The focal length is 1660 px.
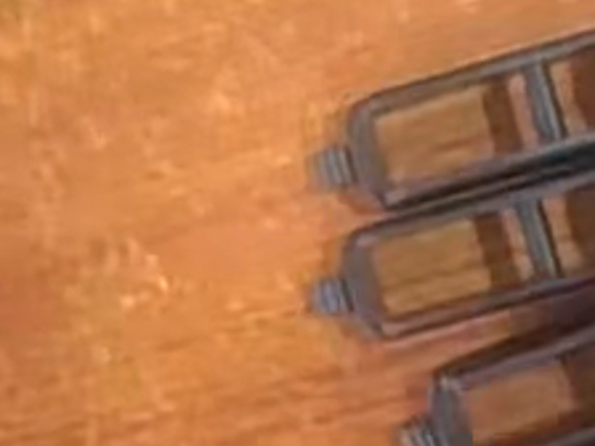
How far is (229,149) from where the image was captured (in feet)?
0.84

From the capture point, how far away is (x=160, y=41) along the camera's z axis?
0.840 ft

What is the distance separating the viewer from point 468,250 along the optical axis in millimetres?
249

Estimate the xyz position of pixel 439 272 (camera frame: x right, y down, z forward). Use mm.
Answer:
(21, 7, 249)

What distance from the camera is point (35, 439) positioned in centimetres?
26.0

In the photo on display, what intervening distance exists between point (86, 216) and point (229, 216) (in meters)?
0.02

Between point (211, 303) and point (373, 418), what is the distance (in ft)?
0.10

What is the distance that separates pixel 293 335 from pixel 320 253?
1.3 cm

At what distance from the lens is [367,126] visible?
0.24m

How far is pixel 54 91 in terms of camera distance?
0.26 meters

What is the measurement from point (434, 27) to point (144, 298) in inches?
2.39

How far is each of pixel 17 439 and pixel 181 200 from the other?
0.05 metres

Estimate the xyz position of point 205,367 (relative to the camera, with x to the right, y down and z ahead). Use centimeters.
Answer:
(-1.4, 2.2, 25.6)

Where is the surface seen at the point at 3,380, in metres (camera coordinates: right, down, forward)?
(-0.046, 0.025, 0.261)

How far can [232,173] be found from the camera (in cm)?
25.5

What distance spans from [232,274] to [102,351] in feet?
0.08

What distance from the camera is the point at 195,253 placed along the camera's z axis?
10.09 inches

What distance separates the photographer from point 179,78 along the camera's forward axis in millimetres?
255
